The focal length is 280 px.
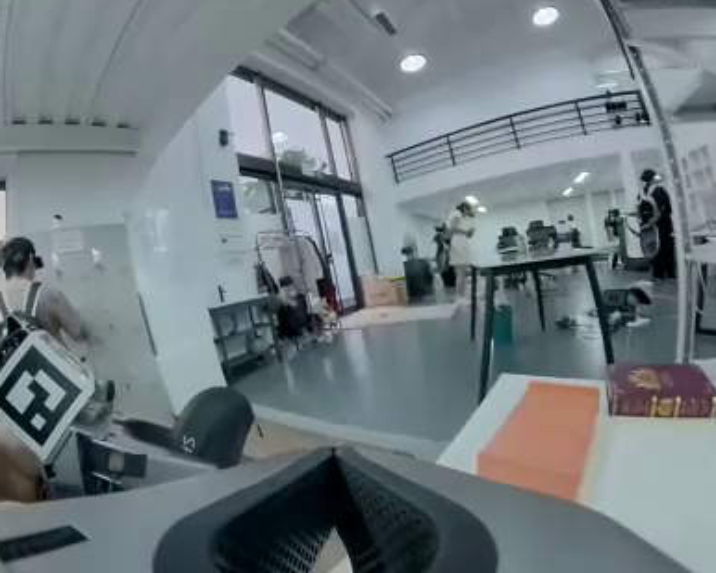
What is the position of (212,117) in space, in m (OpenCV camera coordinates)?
(-1.768, -2.124, 2.960)

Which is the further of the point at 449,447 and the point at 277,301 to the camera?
the point at 277,301

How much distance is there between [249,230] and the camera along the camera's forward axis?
10.664 ft

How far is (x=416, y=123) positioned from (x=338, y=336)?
5.415m

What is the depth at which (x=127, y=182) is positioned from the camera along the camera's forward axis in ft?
6.897

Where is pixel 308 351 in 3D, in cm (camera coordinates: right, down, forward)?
(-56.6, 74.9, 313.6)

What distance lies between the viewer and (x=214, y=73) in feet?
5.272

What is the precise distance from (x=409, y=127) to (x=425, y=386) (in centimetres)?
630.2

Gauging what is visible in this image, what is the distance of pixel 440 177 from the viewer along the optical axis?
608.2cm

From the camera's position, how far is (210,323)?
2.261 m

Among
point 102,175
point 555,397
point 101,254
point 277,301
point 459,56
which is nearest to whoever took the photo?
point 555,397

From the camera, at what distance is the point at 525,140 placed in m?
5.117

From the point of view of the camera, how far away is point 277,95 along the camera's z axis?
421.6 centimetres

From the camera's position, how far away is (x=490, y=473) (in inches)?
12.65

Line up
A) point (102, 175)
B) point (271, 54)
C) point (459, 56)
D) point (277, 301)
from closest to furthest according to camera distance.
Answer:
point (102, 175)
point (277, 301)
point (271, 54)
point (459, 56)

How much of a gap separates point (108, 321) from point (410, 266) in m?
4.998

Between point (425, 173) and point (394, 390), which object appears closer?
point (394, 390)

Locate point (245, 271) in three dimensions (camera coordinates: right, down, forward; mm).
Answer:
(-1311, -184, 3134)

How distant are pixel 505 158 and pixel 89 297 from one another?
693.8 centimetres

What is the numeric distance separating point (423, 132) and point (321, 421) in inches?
257.37

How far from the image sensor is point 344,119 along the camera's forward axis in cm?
572.7

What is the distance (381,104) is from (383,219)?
2714 mm

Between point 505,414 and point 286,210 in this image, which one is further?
point 286,210
